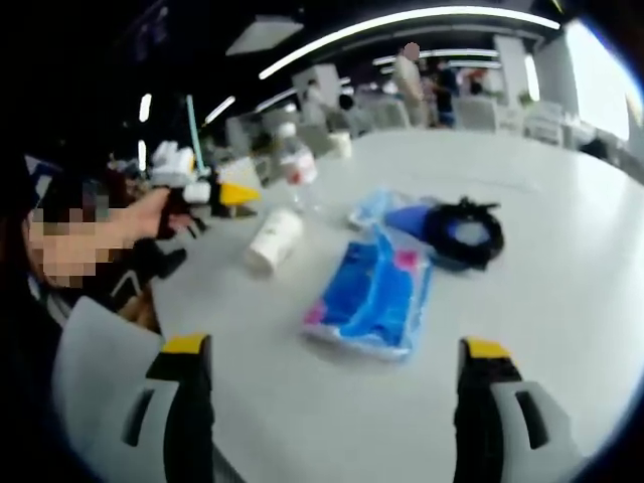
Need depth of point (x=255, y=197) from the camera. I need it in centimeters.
26.1cm.
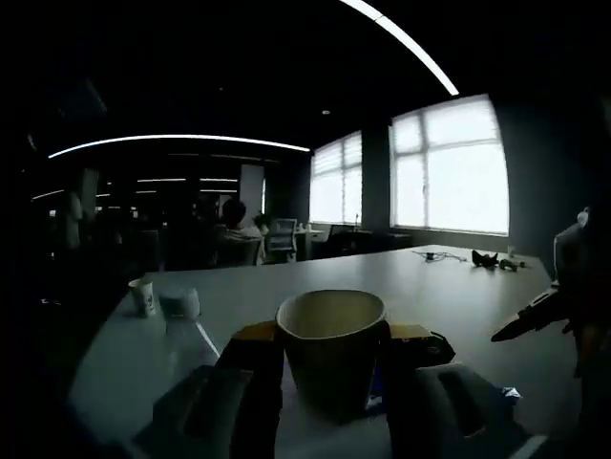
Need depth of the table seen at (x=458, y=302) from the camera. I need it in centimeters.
47.2cm.
